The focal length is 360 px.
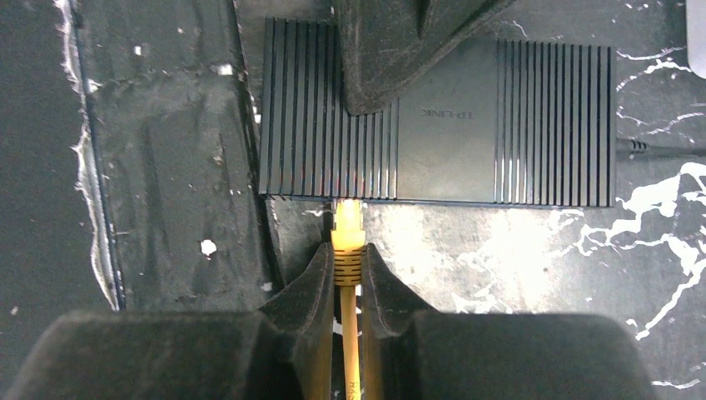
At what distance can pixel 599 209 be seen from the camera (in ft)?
0.558

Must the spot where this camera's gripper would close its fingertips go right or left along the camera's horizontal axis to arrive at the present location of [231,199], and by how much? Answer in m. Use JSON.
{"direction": "left", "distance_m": 0.045}

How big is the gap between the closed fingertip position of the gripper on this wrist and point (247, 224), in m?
0.039

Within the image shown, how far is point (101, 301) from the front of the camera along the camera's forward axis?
5.73 inches

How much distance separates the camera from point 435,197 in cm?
14.4

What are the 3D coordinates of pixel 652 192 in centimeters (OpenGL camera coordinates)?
(14.5, 0.5, -17.3)

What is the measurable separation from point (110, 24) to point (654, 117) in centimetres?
25.4

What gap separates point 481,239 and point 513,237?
15 millimetres

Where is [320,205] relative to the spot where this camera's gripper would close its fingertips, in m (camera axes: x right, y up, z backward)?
(-0.007, 0.017, -0.008)

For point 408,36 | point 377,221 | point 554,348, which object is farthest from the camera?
point 377,221

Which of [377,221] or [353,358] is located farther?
[377,221]

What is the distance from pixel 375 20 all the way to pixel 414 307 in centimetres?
7.9

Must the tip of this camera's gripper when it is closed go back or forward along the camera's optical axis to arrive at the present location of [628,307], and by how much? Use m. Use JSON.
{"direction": "forward", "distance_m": 0.021}

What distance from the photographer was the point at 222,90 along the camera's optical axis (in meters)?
0.157

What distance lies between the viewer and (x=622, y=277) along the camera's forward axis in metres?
0.170

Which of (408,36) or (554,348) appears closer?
(554,348)

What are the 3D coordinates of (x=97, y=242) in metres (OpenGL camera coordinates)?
(-0.105, -0.016, -0.147)

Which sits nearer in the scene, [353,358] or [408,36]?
[408,36]

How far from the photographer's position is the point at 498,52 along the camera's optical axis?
150 millimetres

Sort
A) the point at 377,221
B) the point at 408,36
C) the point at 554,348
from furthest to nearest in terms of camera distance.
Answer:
the point at 377,221 > the point at 408,36 > the point at 554,348

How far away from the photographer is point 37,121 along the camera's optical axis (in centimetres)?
14.6

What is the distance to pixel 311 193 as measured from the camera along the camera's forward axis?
0.145 metres

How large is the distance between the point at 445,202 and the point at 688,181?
0.131 metres

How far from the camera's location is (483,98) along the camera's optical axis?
0.482 feet

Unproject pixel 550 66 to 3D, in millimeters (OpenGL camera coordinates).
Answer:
(84, 58, -152)

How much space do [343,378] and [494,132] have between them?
0.121 meters

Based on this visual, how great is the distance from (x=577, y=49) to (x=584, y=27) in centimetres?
3.6
